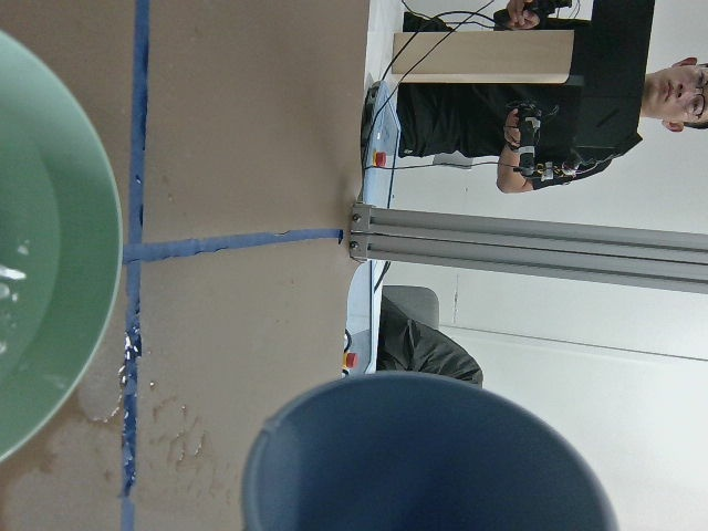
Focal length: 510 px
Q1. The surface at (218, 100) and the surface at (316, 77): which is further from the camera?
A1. The surface at (316, 77).

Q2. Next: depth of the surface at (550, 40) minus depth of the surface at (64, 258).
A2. The surface at (550, 40) sits 93 cm further back.

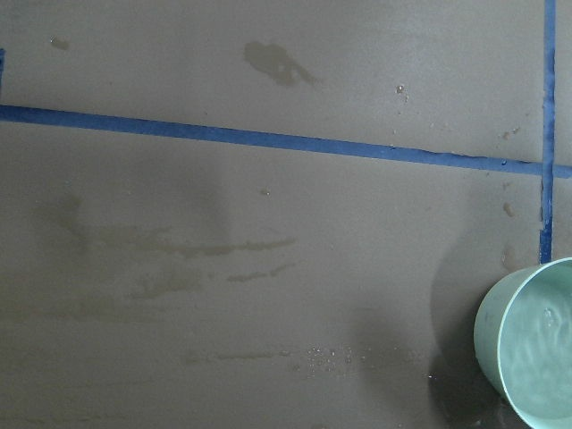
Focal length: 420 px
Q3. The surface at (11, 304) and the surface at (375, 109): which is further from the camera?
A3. The surface at (375, 109).

